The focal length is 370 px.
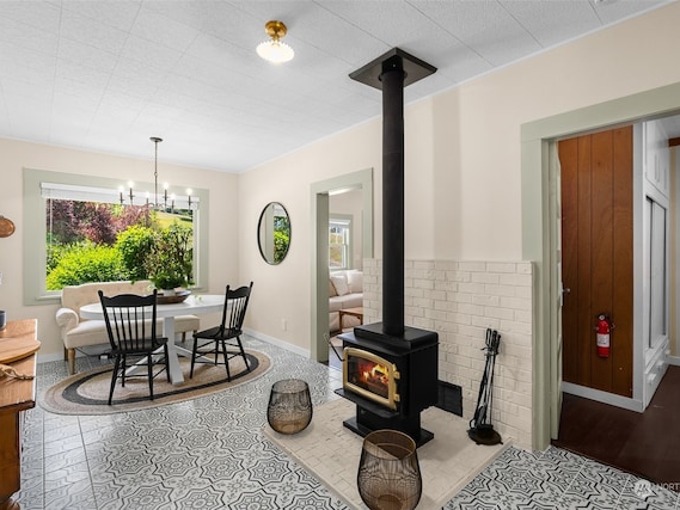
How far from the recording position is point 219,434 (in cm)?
256

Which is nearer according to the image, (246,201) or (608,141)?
(608,141)

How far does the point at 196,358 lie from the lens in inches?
162

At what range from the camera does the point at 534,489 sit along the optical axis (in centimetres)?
196

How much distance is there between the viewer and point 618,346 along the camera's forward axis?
3.03 m

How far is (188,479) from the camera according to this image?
81.4 inches

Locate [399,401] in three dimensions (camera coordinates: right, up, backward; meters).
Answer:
(0.35, -0.86, -2.17)

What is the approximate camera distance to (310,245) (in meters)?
4.20

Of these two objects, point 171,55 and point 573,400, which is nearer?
point 171,55

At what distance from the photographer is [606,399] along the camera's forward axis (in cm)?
304

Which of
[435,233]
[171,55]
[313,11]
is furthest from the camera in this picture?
[435,233]

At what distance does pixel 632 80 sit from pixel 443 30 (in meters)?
1.03

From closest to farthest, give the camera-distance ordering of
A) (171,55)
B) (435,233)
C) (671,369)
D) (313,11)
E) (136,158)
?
(313,11) < (171,55) < (435,233) < (671,369) < (136,158)

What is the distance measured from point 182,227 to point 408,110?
12.0 feet

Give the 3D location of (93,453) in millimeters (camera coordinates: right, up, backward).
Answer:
(-1532, -1233, -2317)

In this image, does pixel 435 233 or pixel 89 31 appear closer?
pixel 89 31

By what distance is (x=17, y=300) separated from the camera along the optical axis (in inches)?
157

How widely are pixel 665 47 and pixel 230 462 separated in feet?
10.7

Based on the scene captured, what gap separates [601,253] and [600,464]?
1.71m

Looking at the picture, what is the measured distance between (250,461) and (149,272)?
9.17 ft

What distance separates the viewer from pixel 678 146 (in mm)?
4045

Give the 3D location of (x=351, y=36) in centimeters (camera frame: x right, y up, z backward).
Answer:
(7, 124, -212)

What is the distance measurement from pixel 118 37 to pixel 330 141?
2127mm
